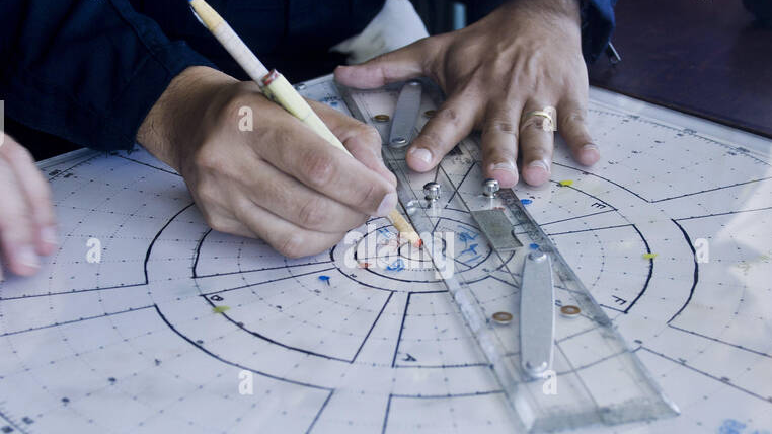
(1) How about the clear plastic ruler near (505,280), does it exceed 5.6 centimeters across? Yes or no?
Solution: yes
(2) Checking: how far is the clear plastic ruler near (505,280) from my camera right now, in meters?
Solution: It's 0.998 meters away.
